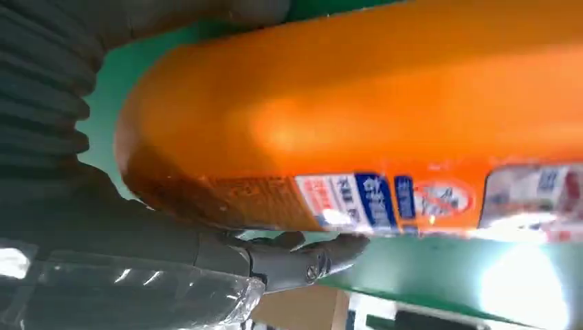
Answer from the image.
farther from camera (the spot at pixel (473,249) vs the spot at pixel (383,285)) = spot at pixel (383,285)
the spot at pixel (435,252) camera depth (centimetres) = 31.4
front-most of the spot at pixel (541,313), the spot at pixel (533,275) = spot at pixel (533,275)
straight-line distance the spot at pixel (435,252) to the spot at pixel (541,313) (centimetres) = 26.5
3D dist the spot at pixel (473,249) to the spot at pixel (533,275) (centimetres) = 8.8
